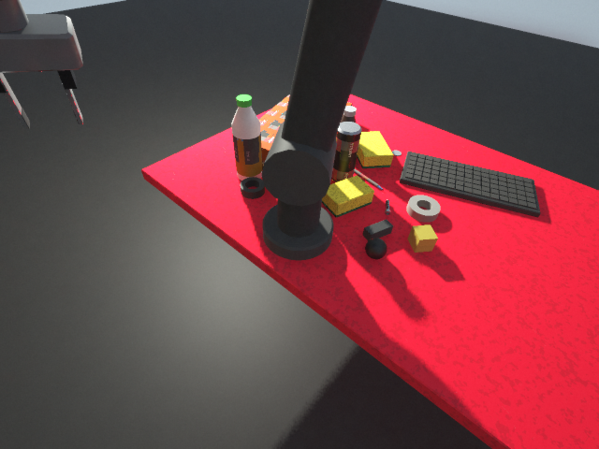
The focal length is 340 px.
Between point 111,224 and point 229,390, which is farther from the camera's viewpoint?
point 111,224

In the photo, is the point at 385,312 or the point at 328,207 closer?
the point at 385,312

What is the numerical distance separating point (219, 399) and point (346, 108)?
2.969 feet

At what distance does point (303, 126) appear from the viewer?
1.519 ft

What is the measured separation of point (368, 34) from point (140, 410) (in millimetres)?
1118

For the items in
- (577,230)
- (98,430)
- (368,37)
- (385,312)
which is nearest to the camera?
(368,37)

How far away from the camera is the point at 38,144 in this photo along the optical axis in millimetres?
1935

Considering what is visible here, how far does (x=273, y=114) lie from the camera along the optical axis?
2.979ft

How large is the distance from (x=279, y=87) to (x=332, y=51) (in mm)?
2376

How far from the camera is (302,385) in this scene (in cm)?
106.4

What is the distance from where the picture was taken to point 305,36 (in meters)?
0.401

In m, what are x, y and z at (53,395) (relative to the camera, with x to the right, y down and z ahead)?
(-0.735, 0.511, 1.017)

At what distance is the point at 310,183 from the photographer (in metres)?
0.507

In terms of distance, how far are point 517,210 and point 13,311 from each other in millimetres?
1595

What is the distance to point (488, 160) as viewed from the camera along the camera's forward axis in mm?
887

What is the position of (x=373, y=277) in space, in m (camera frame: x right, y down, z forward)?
(0.133, 0.094, 0.607)

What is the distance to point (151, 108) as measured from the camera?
2.290 meters
